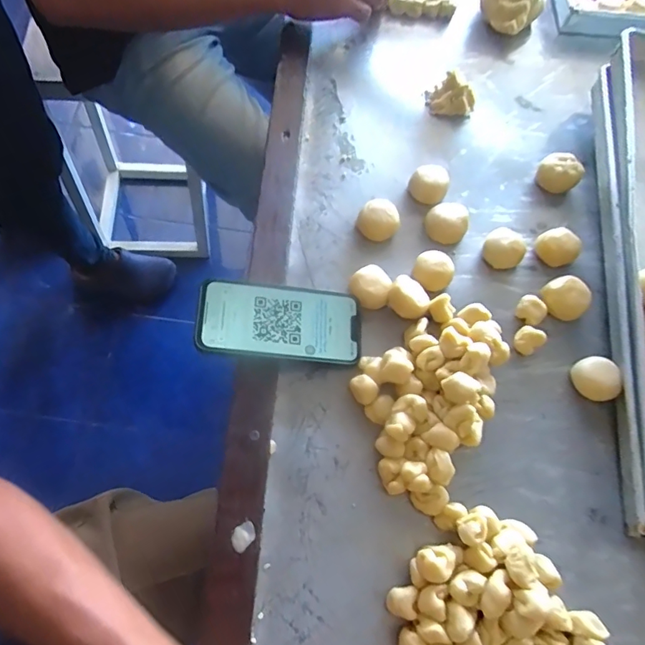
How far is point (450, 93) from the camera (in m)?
0.522
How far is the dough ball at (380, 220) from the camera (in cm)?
47.2
